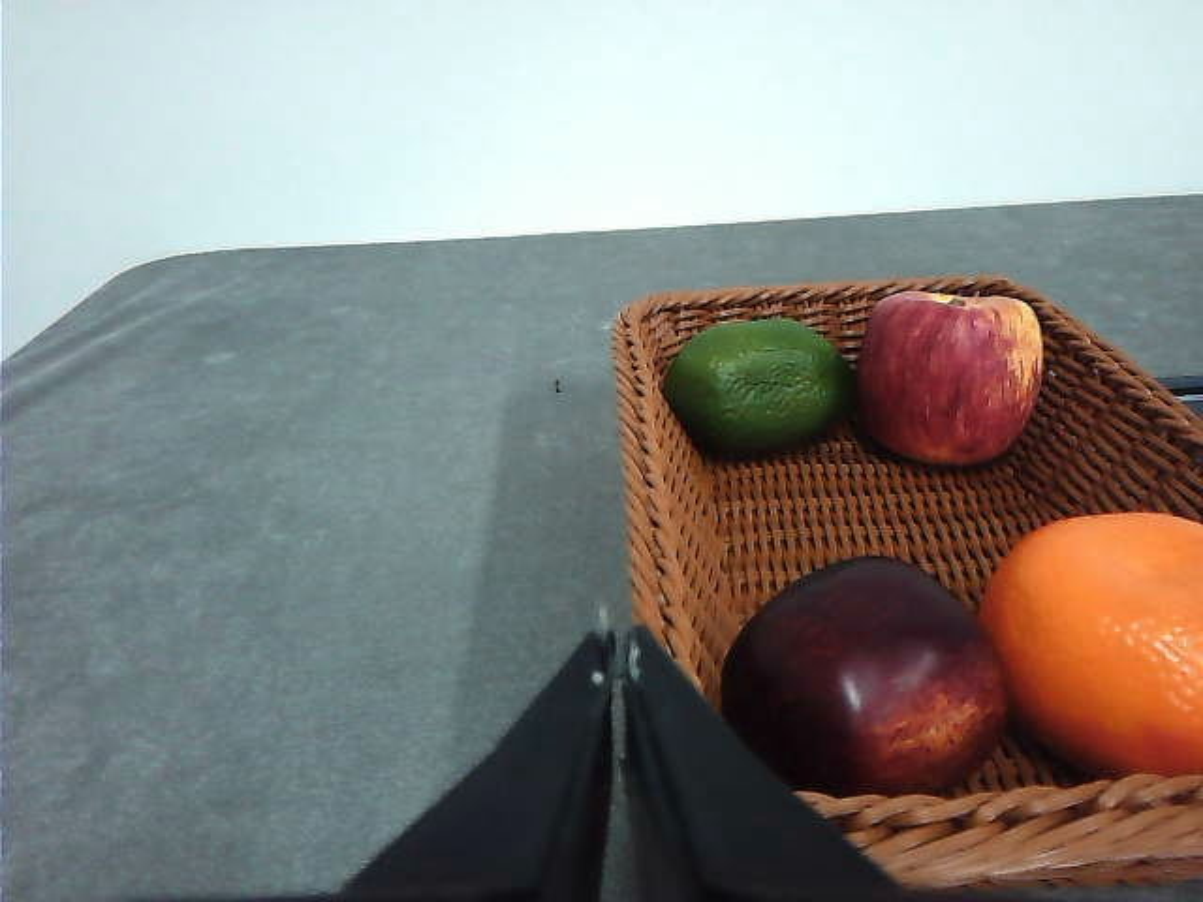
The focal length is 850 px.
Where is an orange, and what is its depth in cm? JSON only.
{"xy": [1100, 641], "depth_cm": 20.7}
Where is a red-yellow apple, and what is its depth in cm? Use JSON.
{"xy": [953, 373], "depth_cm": 33.0}
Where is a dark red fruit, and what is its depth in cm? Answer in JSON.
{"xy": [865, 679], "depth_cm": 19.7}
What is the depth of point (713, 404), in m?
0.35
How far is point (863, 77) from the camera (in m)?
0.68
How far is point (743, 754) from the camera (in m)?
0.09
